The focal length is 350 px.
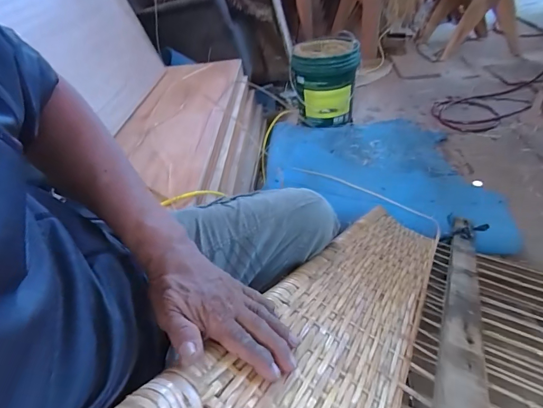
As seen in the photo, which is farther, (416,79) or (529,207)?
(416,79)

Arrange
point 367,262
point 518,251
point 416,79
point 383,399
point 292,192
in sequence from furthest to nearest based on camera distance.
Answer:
point 416,79 → point 518,251 → point 367,262 → point 292,192 → point 383,399

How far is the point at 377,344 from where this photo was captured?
1.357 ft

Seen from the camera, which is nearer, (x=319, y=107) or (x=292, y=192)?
(x=292, y=192)

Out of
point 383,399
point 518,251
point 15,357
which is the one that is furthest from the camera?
point 518,251

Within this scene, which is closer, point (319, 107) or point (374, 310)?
point (374, 310)

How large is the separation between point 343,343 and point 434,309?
9.35 inches

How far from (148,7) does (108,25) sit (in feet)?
1.074

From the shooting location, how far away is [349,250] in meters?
0.628

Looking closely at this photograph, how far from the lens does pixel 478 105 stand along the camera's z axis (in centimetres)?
176.0

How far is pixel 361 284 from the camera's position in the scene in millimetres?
531

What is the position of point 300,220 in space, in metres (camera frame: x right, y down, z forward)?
(0.042, 0.024, 0.518)

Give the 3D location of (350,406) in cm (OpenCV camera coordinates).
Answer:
(7.1, 18.4, 31.7)

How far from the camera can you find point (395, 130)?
1.583m

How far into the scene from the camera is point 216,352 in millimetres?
309

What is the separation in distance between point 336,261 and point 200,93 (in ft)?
3.079

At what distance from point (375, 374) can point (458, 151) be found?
4.474ft

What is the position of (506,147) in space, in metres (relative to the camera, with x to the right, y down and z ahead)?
(0.942, -0.224, 1.447)

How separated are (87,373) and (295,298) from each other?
241 mm

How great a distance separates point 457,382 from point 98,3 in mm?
1648

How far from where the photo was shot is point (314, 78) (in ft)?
5.093

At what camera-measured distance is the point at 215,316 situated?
12.19 inches

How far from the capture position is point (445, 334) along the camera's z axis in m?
0.437
